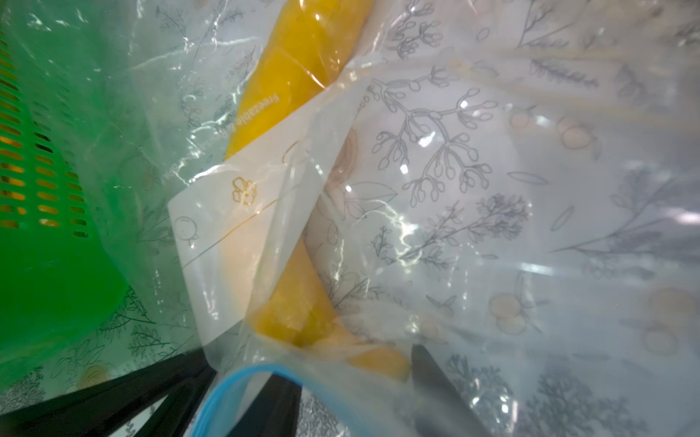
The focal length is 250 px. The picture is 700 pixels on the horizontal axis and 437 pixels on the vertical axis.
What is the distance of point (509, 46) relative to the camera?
0.345ft

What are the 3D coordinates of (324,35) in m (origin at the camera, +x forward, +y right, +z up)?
(0.121, -0.014, 0.085)

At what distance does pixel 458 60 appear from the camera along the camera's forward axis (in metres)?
0.112

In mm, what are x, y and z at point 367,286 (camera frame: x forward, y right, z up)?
(112, 7, -28)

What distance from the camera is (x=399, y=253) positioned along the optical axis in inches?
4.32

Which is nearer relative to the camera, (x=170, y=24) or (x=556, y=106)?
(x=556, y=106)

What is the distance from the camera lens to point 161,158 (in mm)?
172

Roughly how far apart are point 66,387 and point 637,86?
0.360 metres

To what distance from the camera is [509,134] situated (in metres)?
0.101

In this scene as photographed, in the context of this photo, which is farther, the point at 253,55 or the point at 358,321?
the point at 253,55

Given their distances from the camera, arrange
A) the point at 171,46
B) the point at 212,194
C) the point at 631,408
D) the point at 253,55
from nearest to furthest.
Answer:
the point at 631,408
the point at 212,194
the point at 253,55
the point at 171,46

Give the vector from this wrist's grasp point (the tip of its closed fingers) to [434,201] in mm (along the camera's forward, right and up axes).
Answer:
(12, 35, 58)

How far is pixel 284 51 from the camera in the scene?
4.69 inches

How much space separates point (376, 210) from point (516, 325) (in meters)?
0.069

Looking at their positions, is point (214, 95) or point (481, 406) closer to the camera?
point (481, 406)

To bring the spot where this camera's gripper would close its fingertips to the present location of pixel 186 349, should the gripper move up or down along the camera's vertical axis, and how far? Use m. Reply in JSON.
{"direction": "down", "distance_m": 0.020}

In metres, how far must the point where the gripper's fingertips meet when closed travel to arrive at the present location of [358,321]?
0.018

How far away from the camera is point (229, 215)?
11.6cm

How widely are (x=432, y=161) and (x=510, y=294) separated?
5.9cm

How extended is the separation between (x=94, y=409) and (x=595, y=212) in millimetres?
192

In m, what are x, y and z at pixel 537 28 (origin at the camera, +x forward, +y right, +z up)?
(0.102, 0.077, 0.075)

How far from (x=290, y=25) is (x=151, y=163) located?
13.7cm

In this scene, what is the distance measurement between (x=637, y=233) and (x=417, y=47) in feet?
0.367

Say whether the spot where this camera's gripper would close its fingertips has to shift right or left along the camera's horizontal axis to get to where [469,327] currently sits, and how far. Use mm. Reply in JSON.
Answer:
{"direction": "right", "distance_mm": 45}

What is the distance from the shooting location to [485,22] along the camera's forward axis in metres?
0.110

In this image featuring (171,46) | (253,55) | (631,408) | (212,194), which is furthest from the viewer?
(171,46)

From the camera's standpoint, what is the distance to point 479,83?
107 millimetres
